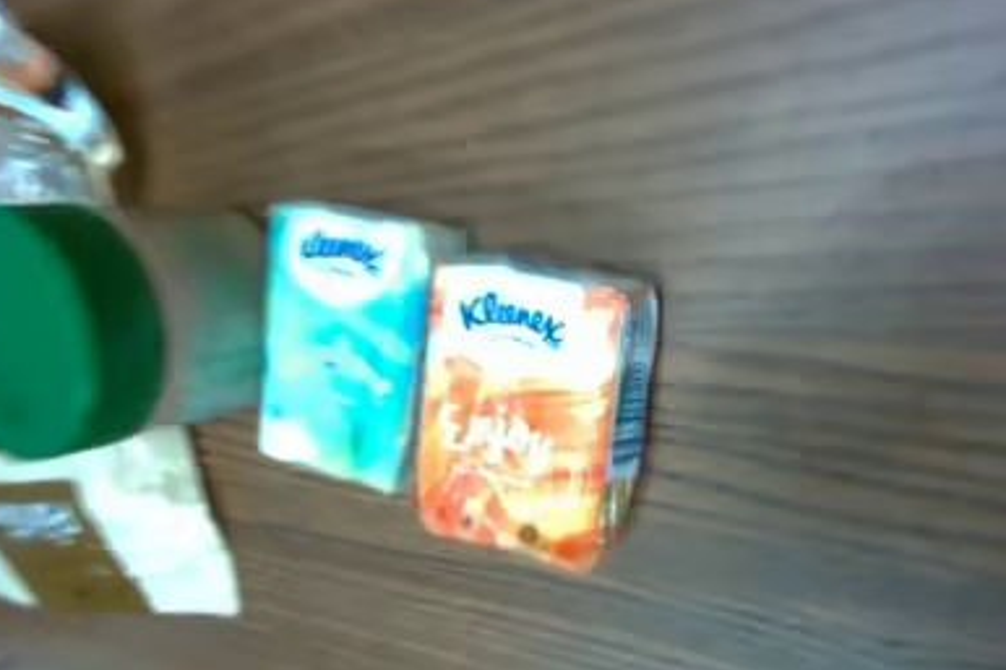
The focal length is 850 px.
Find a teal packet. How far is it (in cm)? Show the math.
Pixel: (353, 256)
Endpoints: (310, 468), (372, 212)
Span in the image = √((372 - 310)² + (468 - 212)²) = 263 px
Actual span ≈ 7.5 cm
Distance = focal length · actual span / span in the image = 850 · 7.5 / 263 = 24.2 cm
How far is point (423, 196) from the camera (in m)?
0.242
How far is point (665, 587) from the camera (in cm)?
23.3
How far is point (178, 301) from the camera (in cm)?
22.1
